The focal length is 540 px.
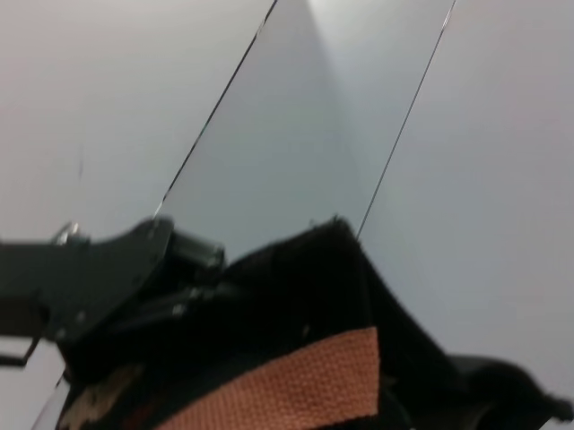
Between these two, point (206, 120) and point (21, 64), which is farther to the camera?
point (206, 120)

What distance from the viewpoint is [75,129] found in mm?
871

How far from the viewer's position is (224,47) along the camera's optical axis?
106.7 cm

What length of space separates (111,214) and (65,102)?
19.9 cm

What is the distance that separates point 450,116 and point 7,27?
2.093 feet

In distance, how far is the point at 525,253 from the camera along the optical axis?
63.3cm

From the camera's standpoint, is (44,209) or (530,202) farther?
(44,209)

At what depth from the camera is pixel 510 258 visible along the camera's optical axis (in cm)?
63.9

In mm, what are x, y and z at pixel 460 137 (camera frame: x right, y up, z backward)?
(231, 109, -754)

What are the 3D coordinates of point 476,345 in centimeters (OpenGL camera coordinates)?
(20.6, -14.5, -61.4)

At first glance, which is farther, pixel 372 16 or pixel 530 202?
pixel 372 16

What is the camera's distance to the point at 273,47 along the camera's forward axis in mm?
1064

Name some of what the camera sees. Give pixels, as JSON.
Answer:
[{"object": "bag", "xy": [296, 296]}, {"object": "handle", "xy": [296, 394]}]

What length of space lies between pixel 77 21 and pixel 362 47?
463 millimetres

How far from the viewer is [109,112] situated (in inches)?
35.90

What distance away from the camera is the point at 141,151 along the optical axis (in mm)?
964

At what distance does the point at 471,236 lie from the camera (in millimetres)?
676

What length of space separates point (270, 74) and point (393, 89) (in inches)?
10.64
